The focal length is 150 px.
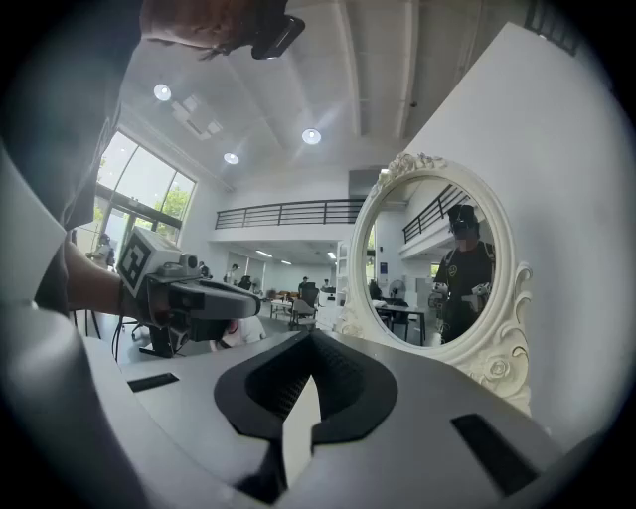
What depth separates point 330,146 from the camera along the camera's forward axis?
3.240 meters

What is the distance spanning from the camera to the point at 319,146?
3.261 m

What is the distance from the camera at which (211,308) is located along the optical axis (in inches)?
5.62

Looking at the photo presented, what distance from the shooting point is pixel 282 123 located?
2.742 m

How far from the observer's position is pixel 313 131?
2.911 m

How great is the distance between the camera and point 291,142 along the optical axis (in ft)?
10.507

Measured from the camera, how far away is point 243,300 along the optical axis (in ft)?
0.509

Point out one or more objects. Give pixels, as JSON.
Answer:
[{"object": "mirror", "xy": [446, 269]}]
